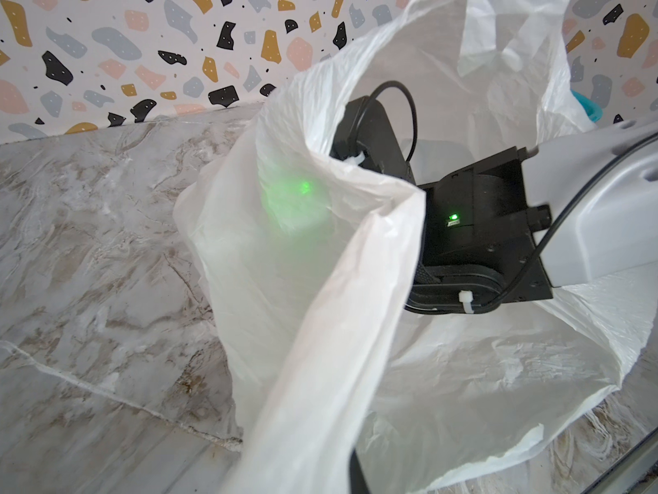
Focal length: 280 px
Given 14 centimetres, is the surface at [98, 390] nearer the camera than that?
No.
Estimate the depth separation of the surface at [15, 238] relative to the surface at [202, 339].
4.8 centimetres farther.
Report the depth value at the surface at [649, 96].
Around 52.2 centimetres.
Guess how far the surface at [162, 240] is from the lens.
38.0 centimetres.
